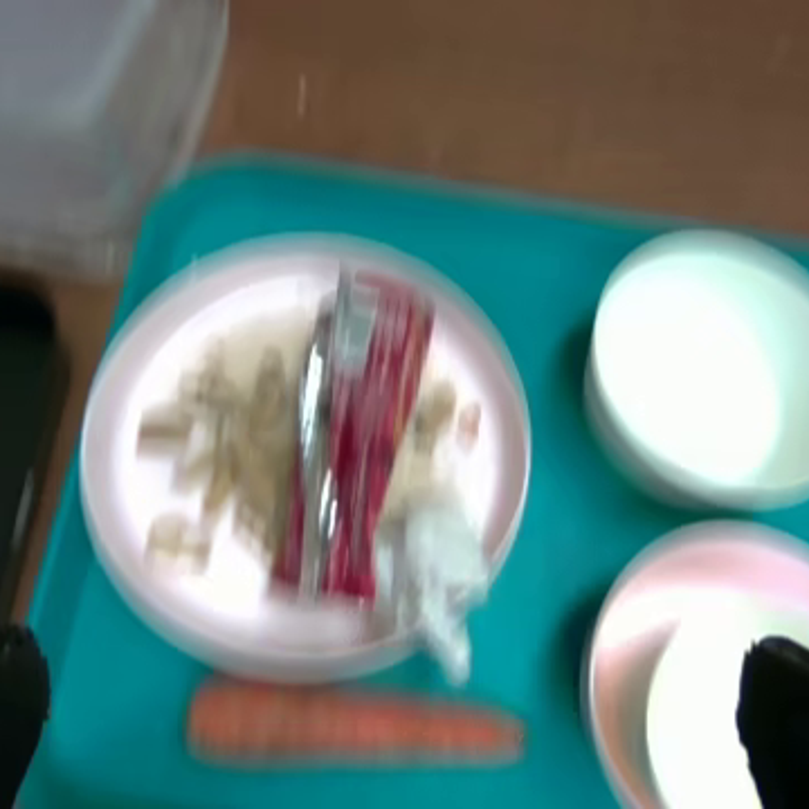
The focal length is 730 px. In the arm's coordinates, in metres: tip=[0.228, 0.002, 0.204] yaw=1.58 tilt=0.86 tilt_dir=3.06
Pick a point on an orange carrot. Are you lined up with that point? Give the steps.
Orange carrot: at (255, 722)
Going straight down, the gripper lands at: (337, 693)
Error right in the image: about -0.029 m
Error up in the image: about -0.010 m
Image right, in the arm's axes = (cos(yaw), sin(yaw)) = (cos(1.58), sin(1.58)) = (-0.009, 1.000)
Image up, in the arm's axes = (-sin(yaw), cos(yaw)) = (-1.000, -0.009)
Move = error right * image right + error up * image up = -0.029 * (-0.009, 1.000) + (-0.010) * (-1.000, -0.009) = (0.010, -0.029) m
Goal = tip + move = (0.228, 0.002) + (0.010, -0.029) = (0.238, -0.027) m
Distance to move = sqrt(0.010^2 + (-0.029)^2) = 0.031 m
Lined up (within 0.02 m)? 0.031 >= 0.02, so no
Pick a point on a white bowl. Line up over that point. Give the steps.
White bowl: at (724, 385)
Going straight down, the gripper lands at: (337, 693)
Error right in the image: about 0.183 m
Error up in the image: about 0.140 m
Image right, in the arm's axes = (cos(yaw), sin(yaw)) = (cos(1.58), sin(1.58)) = (-0.009, 1.000)
Image up, in the arm's axes = (-sin(yaw), cos(yaw)) = (-1.000, -0.009)
Move = error right * image right + error up * image up = 0.183 * (-0.009, 1.000) + 0.140 * (-1.000, -0.009) = (-0.142, 0.182) m
Goal = tip + move = (0.228, 0.002) + (-0.142, 0.182) = (0.086, 0.184) m
Distance to move = sqrt((-0.142)^2 + 0.182^2) = 0.231 m
Lined up already (within 0.02 m)? 0.231 >= 0.02, so no
